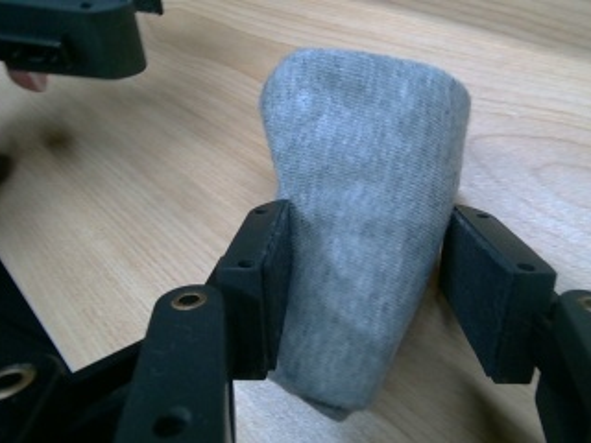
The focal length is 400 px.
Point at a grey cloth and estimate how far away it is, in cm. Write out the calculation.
Position in the image: (364, 111)
Edges: (322, 405), (372, 55)
Apparent size = √((372 - 322)² + (405 - 55)²) = 354 px
Actual size ≈ 7.4 cm
Depth = focal length × actual size / apparent size = 400 × 7.4 / 354 = 8.4 cm
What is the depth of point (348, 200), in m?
0.083
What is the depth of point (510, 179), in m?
0.116
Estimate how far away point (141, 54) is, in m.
0.130
